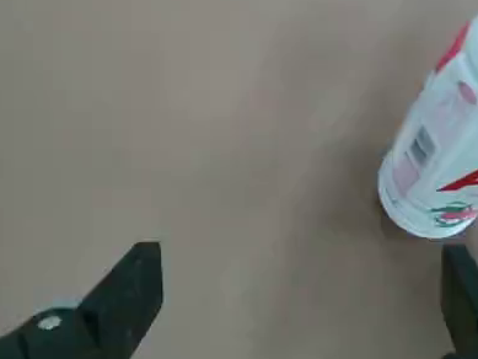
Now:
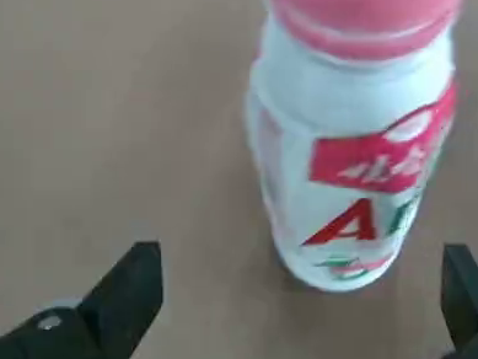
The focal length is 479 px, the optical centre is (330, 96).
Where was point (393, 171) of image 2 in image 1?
out of view
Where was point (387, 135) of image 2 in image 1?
out of view
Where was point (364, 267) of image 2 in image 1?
[462, 217]
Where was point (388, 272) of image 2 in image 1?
[468, 229]
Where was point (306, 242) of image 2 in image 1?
[442, 189]
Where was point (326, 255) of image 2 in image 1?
[449, 200]
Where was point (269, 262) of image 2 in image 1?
[373, 215]
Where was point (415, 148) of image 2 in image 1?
out of view
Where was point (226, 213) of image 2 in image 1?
[337, 175]
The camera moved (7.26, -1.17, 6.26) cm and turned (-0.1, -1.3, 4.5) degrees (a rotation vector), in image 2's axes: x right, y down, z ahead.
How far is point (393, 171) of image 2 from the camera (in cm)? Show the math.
Same point in image 1: out of view, so can't triangulate
Depth ≈ 12.1 cm
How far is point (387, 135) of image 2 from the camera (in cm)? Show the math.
Same point in image 1: out of view, so can't triangulate
Depth ≈ 11.1 cm
